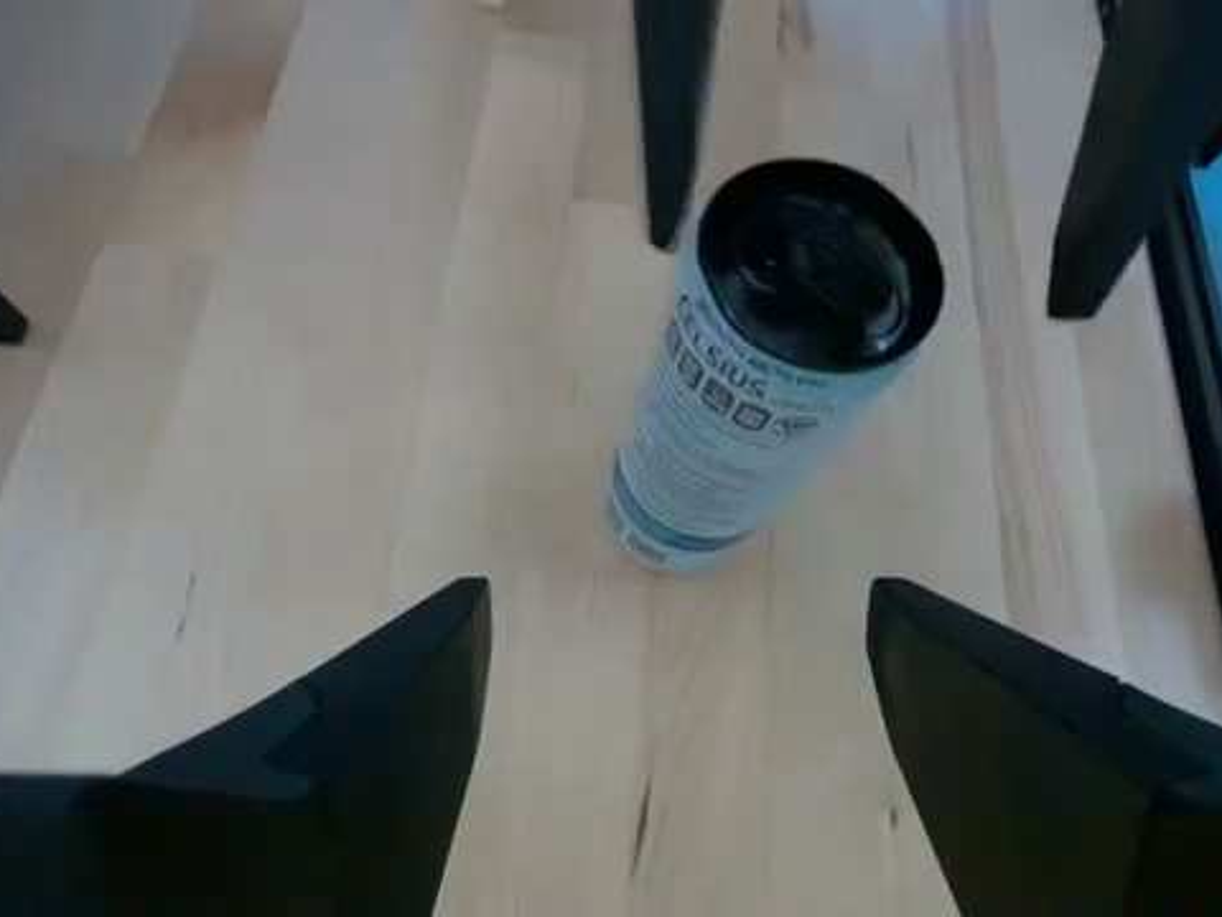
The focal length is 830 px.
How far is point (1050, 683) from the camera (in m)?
0.073
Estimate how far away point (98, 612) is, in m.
0.280
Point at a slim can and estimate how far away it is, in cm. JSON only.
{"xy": [810, 276], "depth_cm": 17.2}
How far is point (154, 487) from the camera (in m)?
0.298
